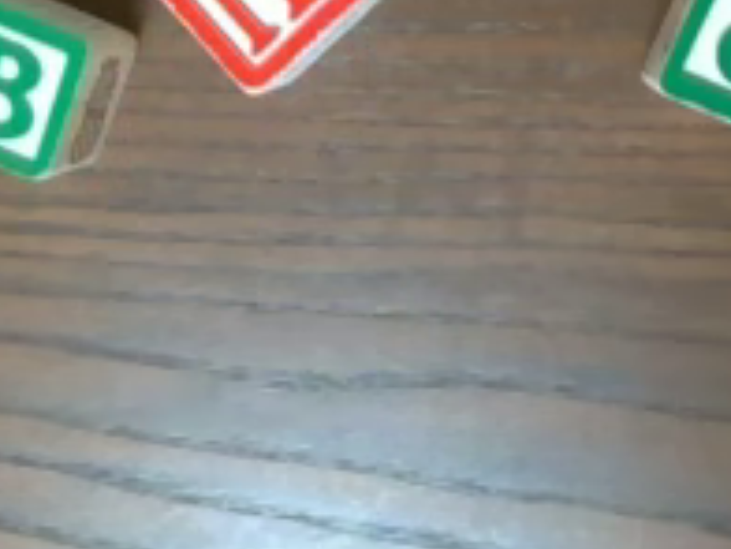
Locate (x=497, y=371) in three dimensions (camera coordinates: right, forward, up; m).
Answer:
(0.029, 0.263, -0.021)

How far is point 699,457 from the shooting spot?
0.857ft

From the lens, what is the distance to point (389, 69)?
25.3 centimetres

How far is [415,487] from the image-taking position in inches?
10.70

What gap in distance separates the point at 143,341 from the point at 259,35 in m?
0.082

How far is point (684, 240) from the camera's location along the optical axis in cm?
25.2

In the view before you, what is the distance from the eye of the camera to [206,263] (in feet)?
0.877

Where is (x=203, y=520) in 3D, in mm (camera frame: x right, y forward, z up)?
(-37, 281, -57)

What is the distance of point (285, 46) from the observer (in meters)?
0.225

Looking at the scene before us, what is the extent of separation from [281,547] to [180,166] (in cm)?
9.0

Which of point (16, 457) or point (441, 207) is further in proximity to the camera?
point (16, 457)

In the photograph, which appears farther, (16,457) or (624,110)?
(16,457)

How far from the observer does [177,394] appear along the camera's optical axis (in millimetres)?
275

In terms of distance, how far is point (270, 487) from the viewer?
277 millimetres

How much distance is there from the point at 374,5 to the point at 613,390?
9.6cm

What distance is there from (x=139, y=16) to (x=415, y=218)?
0.239 feet

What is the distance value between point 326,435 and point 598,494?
0.061m

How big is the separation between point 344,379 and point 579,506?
0.059m

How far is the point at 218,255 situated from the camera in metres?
0.267

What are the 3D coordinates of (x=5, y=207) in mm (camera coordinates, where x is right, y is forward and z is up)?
(-81, 271, 15)

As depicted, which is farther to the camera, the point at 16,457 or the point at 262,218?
the point at 16,457
